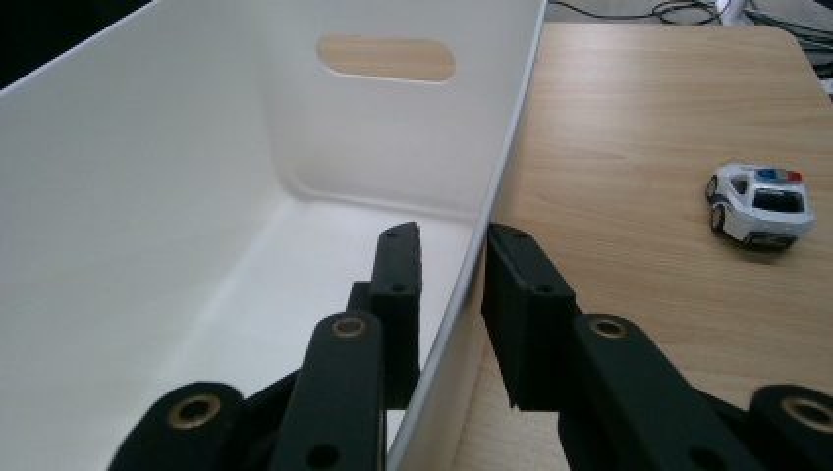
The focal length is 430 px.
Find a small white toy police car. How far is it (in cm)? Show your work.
Position in the image: (755, 195)
Opposite edges: (756, 247), (763, 166)
Size in pixels = sqrt((763 - 756)^2 + (247 - 166)^2) = 81 px
Real size ≈ 4.5 cm
Distance = focal length * real size / size in pixels = 430 * 4.5 / 81 = 23.9 cm
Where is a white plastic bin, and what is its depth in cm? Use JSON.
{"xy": [215, 165], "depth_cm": 25.0}
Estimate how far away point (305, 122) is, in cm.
28.4
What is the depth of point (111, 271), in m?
0.202
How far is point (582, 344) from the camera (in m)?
0.067
